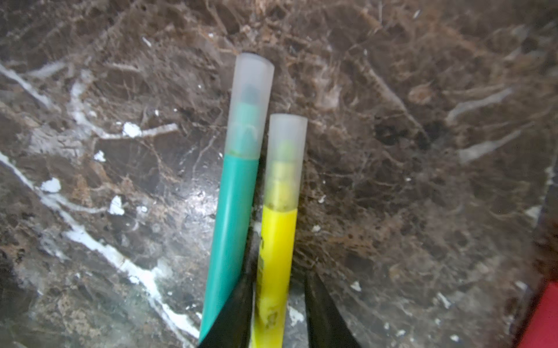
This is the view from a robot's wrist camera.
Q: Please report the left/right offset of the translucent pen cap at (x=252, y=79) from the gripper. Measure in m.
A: Left by 0.011 metres
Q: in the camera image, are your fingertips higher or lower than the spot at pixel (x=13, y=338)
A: Higher
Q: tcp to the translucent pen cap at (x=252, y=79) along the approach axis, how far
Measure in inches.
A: 0.8 inches
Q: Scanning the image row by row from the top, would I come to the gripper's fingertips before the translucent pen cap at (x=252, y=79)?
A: No
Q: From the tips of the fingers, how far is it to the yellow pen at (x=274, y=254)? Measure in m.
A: 0.025 metres
